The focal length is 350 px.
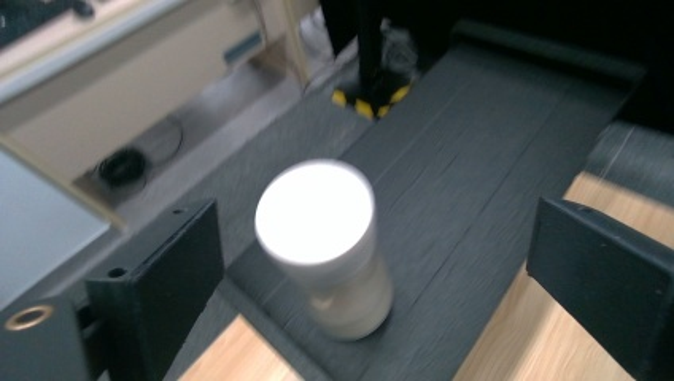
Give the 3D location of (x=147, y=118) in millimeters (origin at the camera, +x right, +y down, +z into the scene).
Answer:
(-970, -371, 1749)

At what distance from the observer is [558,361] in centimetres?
50.7

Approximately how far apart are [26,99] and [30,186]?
1.234 ft

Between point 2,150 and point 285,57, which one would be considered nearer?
point 2,150

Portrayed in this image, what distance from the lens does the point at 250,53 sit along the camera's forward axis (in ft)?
6.571

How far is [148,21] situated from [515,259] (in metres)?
1.767

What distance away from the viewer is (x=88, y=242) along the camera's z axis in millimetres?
1782

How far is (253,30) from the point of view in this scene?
6.372ft

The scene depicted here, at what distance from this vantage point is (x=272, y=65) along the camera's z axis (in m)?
2.422

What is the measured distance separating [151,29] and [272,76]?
1008mm

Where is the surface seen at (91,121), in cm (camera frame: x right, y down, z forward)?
(-112.1, -31.7, 156.0)

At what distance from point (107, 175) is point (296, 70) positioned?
1.324 m

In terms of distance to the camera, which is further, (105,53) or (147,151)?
(147,151)

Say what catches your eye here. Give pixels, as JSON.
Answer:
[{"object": "white cylindrical container", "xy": [326, 245]}]

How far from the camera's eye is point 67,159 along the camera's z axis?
5.148 feet

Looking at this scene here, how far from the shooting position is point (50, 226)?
63.37 inches

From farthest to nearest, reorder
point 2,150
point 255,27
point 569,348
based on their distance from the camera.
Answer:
point 255,27 → point 2,150 → point 569,348

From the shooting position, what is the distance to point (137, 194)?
1994mm
